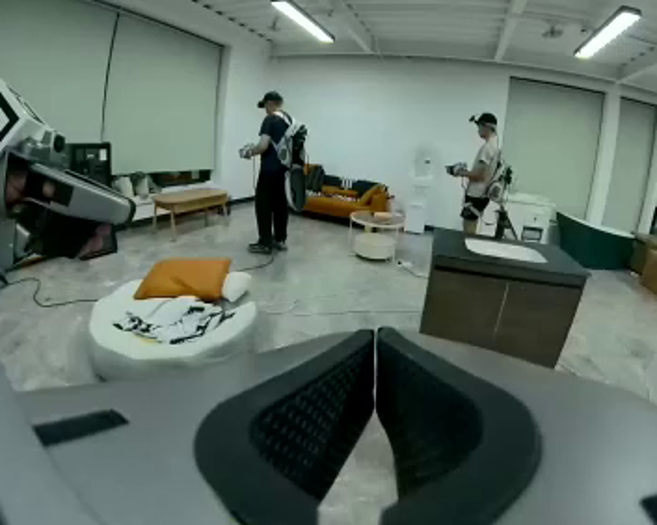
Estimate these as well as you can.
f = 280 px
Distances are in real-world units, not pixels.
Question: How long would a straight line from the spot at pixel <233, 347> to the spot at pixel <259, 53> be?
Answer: 4.85 m.

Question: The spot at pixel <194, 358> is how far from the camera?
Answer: 1.24 m.

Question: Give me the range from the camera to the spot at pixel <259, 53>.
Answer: 4.08 m.

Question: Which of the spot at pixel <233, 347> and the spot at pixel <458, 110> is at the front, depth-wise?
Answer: The spot at pixel <233, 347>.

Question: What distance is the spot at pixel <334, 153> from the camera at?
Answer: 4.43 m.

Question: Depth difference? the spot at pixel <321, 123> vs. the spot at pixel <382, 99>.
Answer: 0.58 m.

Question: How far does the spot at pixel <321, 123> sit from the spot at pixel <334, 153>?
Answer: 0.57 m.

